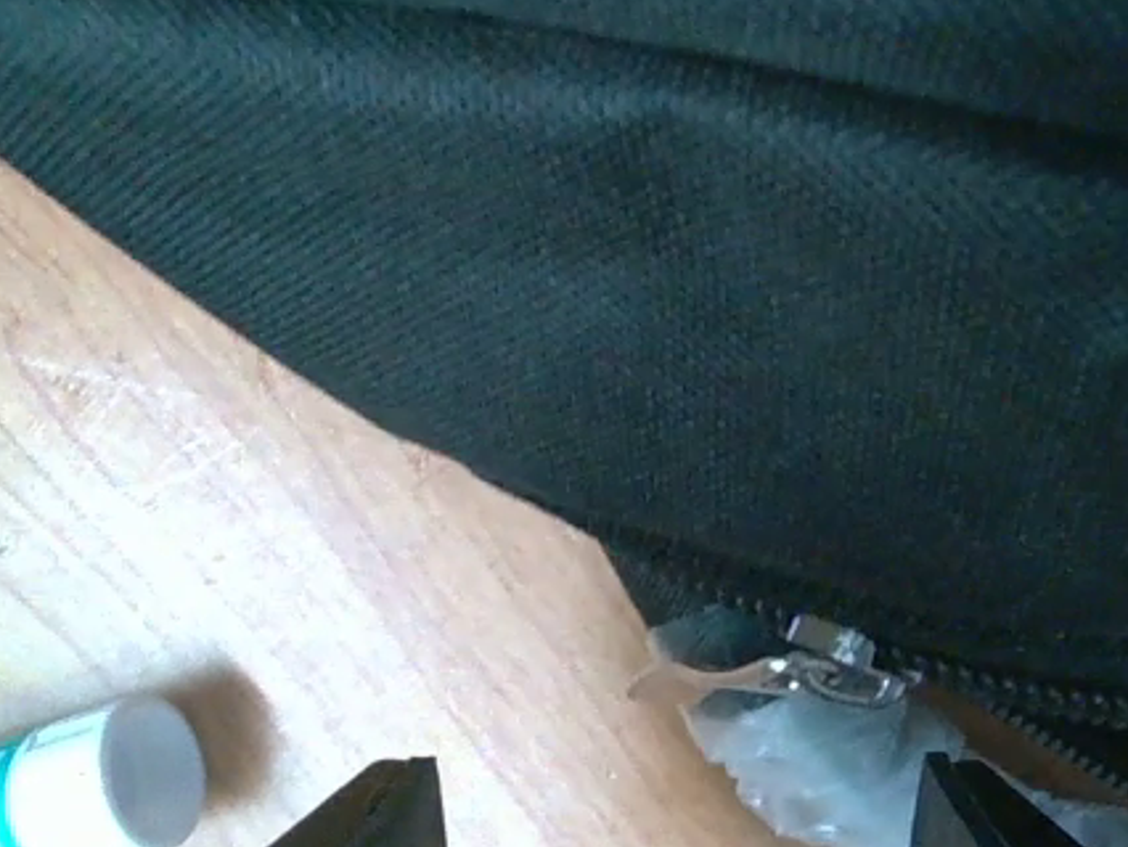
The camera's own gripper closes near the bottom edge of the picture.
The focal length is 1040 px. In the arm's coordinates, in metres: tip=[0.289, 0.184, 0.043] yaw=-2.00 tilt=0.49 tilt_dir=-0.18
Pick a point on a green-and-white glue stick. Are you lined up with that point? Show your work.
Green-and-white glue stick: pixel (94, 792)
Where the gripper would land: (703, 750)
Offset right in the image ≈ -0.070 m
Offset up in the image ≈ -0.006 m
Image right, in the arm's axes = (cos(yaw), sin(yaw)) = (cos(-2.00), sin(-2.00)) = (-0.416, -0.909)
Image up, in the arm's axes = (-sin(yaw), cos(yaw)) = (0.909, -0.416)
Move = offset right × image right + offset up × image up = -0.070 × (-0.416, -0.909) + (-0.006) × (0.909, -0.416) = (0.024, 0.066) m
Target = tip + move = (0.289, 0.184) + (0.024, 0.066) = (0.313, 0.250) m
Length of the move = √(0.024² + 0.066²) = 0.070 m
Lined up (within 0.02 m)? 0.070 ≥ 0.02, so no
